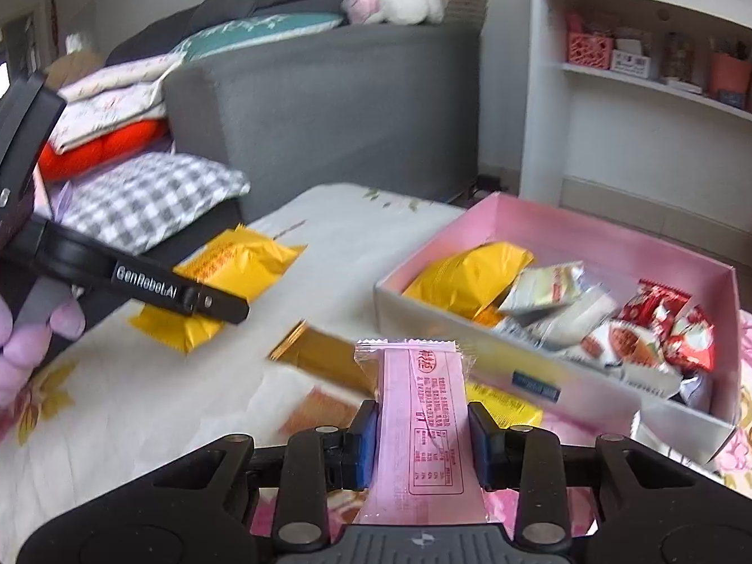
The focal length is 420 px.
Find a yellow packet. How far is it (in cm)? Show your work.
Position in the image: (465, 283)
Opposite edges: (451, 256), (493, 300)
Apparent span = √((493 − 451)² + (300 − 256)²) = 61 px
True span ≈ 4.3 cm
Distance = focal length × true span / apparent span = 420 × 4.3 / 61 = 29.6 cm
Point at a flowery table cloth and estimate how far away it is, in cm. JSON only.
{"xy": [119, 404], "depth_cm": 25.3}
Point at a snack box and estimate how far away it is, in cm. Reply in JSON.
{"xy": [617, 255], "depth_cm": 36.3}
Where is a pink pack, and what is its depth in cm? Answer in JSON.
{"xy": [424, 473], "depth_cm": 11.2}
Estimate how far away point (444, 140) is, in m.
0.97
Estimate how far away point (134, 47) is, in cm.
140.9
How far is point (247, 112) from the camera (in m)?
0.49
